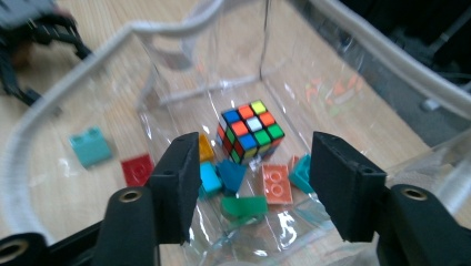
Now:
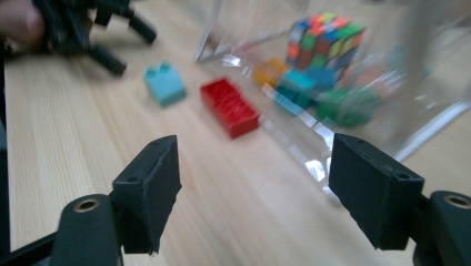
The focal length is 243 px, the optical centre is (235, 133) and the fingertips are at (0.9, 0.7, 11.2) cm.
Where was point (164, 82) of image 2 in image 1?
[90, 147]
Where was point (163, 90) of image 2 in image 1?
[88, 154]
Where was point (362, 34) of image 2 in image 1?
[279, 141]
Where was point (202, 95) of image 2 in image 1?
[123, 168]
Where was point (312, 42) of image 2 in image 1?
[233, 139]
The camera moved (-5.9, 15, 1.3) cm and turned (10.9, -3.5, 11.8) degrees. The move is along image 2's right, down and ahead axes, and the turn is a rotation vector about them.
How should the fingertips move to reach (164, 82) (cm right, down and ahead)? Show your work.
Match in image 1: (90, 147)
Lens distortion: small
Without the rotation = (90, 147) rotated by (-10.9, 3.5, -11.8) degrees = (115, 221)
Parallax in y = 221 - 82 = 139 px
Pixels from centre = 221 - 133 = 88 px
Depth = (focal length × move down - pixels from centre × move ahead) / parallax = (243 × 15 - 88 × 1.3) / 139 = (3645 - 114.4) / 139 = 3530.6 / 139 = 25.4 cm
Right of the camera = (x - centre x) × depth / focal length = (164 - 235) × 25.4 / 243 = -7.4 cm
Down from the camera = (y - centre y) × depth / focal length = (82 - 133) × 25.4 / 243 = -5.3 cm
Offset = (right, down, depth) - fingertips = (-7.4, -5.3, 25.4) - (0.9, 0.7, 11.2) = (-8.3, -6.0, 14.2) cm
Between the fingers? no
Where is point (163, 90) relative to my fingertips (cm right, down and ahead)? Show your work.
Match in image 1: (88, 154)
Lens distortion: small
Without the rotation = (88, 154) rotated by (-10.9, 3.5, -11.8) degrees = (113, 229)
Parallax in y = 229 - 90 = 139 px
Pixels from centre = 229 - 133 = 96 px
Depth = (focal length × move down - pixels from centre × move ahead) / parallax = (243 × 15 - 96 × 1.3) / 139 = (3645 - 124.8) / 139 = 3520.2 / 139 = 25.3 cm
Right of the camera = (x - centre x) × depth / focal length = (163 - 235) × 25.3 / 243 = -7.5 cm
Down from the camera = (y - centre y) × depth / focal length = (90 - 133) × 25.3 / 243 = -4.5 cm
Offset = (right, down, depth) - fingertips = (-7.5, -4.5, 25.3) - (0.9, 0.7, 11.2) = (-8.4, -5.2, 14.1) cm
Between the fingers? no
